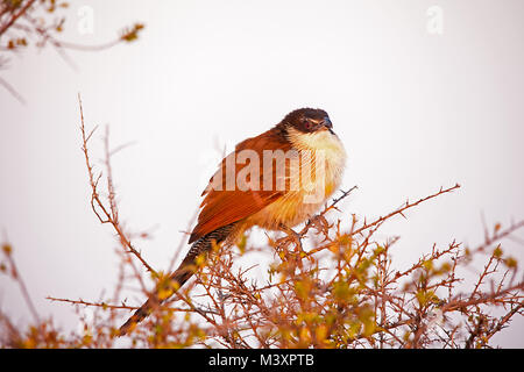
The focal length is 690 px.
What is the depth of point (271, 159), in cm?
78.0
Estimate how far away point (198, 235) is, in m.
0.74
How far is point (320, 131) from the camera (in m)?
0.79
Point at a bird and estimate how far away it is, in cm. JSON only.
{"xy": [260, 191], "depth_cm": 75.5}
